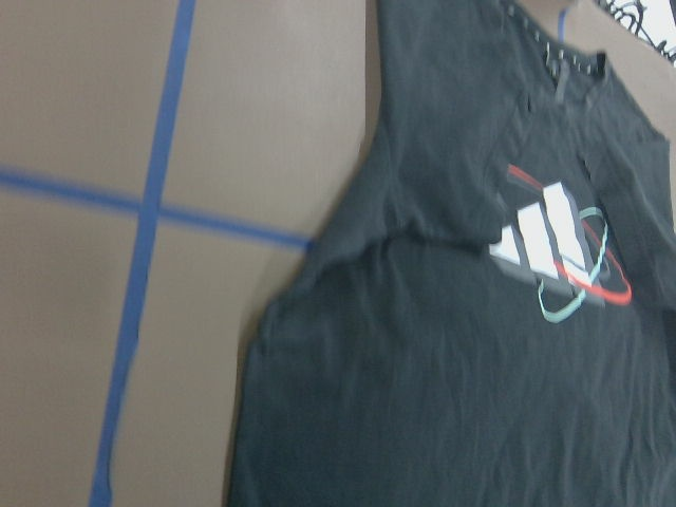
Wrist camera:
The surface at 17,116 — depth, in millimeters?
236 millimeters
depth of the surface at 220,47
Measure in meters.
0.306 meters
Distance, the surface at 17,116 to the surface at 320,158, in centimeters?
17.1 centimeters
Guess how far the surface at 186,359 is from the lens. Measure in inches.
10.0 inches
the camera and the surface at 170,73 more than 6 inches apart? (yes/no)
Yes
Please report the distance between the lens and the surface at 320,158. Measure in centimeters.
33.1 centimeters
